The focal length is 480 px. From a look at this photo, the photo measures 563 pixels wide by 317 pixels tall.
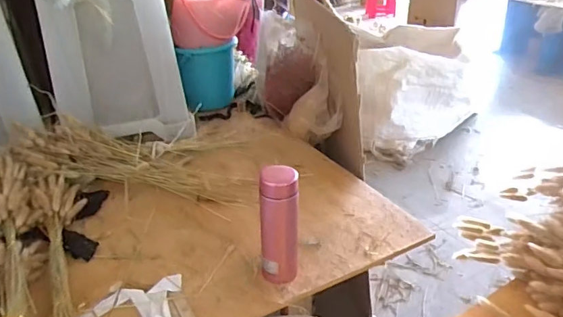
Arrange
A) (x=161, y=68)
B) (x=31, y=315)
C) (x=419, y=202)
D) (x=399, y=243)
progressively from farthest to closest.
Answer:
(x=419, y=202) > (x=161, y=68) > (x=399, y=243) > (x=31, y=315)

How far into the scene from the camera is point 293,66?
124.5 cm

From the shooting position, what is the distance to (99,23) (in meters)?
1.016

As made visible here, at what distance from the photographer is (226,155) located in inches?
44.74

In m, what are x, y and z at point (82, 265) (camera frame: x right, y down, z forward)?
(-0.323, 0.175, 0.787)

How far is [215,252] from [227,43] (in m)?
0.675

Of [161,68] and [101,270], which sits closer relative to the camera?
[101,270]

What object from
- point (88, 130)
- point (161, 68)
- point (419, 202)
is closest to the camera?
point (88, 130)

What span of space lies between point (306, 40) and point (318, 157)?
1.179 feet

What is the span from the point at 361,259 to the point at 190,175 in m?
0.406

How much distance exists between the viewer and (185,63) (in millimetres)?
1257

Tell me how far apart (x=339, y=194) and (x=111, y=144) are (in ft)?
1.625

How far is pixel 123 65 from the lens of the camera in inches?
43.20

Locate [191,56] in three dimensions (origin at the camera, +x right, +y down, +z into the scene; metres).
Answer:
(-0.230, -0.261, 1.263)

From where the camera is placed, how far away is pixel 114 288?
734mm

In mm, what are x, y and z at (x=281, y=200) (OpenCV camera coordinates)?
(0, 63, 712)

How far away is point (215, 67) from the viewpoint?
4.302 feet

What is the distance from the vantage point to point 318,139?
1.203 m

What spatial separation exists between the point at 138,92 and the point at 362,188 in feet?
1.855

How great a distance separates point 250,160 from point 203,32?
0.381 metres

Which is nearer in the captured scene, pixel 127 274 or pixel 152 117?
pixel 127 274

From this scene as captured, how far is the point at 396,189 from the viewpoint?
2001 mm

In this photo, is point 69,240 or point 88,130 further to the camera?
point 88,130
